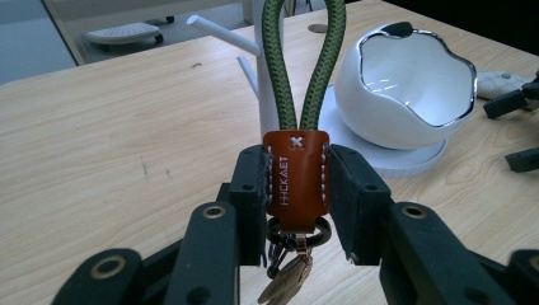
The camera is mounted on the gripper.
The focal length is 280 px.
(1) Let's figure out how wide the bowl is. [centimetres]
Solution: 12.1
(2) Camera distance of the tag? [centimetres]
Solution: 9.6
(3) Guess how far the bowl is from the lens. [centimetres]
Solution: 31.6
